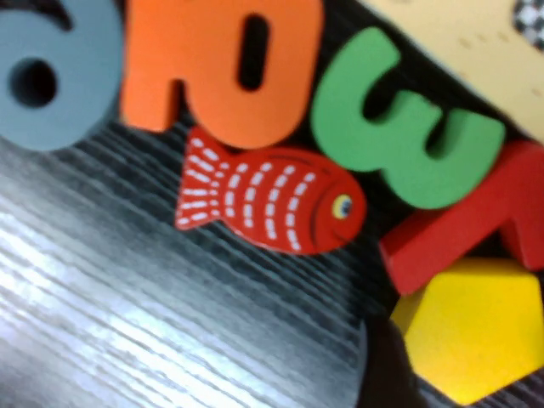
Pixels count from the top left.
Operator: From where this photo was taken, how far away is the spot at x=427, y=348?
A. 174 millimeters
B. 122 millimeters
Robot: B. 122 millimeters
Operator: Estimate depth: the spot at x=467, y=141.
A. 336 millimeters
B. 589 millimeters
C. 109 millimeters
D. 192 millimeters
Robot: C. 109 millimeters
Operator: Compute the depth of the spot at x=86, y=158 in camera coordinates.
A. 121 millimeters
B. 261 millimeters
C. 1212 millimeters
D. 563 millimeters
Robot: A. 121 millimeters
